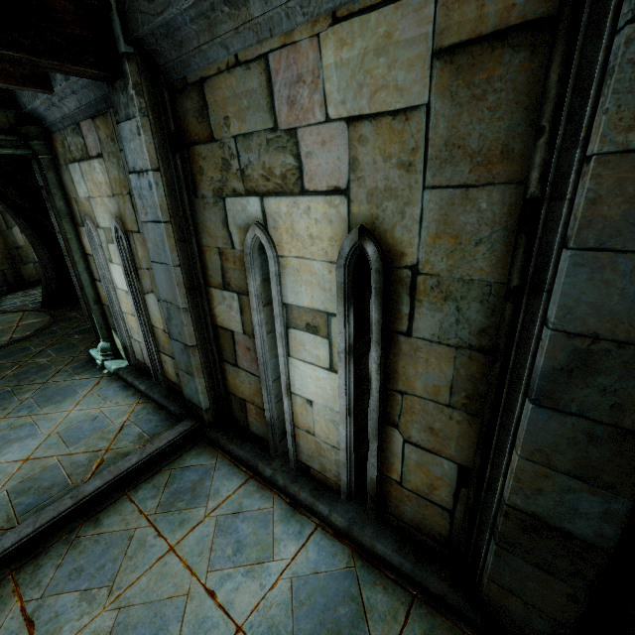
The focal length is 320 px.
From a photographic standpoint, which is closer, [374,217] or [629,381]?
[629,381]

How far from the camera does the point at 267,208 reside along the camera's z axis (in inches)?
97.6

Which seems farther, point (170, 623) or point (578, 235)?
point (170, 623)

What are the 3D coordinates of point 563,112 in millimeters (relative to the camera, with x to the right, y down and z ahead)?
(984, -821, 1272)

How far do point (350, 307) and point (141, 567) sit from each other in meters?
2.85

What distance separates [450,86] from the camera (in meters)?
1.51

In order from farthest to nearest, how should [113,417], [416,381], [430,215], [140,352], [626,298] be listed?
[140,352] → [113,417] → [416,381] → [430,215] → [626,298]

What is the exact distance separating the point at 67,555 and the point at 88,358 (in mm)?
4358

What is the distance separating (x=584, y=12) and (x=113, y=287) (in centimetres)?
569

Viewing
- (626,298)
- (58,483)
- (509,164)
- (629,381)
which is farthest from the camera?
(58,483)

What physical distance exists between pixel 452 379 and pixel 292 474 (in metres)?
2.17

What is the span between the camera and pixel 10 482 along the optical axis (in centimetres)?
360

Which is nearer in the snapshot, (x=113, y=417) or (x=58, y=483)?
(x=58, y=483)

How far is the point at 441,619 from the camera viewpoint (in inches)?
90.6

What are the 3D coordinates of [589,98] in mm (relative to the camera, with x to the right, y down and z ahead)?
(1026, -824, 1196)

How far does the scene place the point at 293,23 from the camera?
1.87 m

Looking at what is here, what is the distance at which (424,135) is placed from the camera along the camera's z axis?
5.40ft

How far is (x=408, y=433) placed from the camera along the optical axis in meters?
2.36

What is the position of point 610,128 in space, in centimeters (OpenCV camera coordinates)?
(102, -66, 110)

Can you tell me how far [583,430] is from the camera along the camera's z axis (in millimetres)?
1462

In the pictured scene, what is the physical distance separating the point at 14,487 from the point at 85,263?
3.40 m

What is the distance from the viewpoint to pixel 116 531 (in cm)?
302

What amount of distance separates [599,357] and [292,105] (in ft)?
7.12
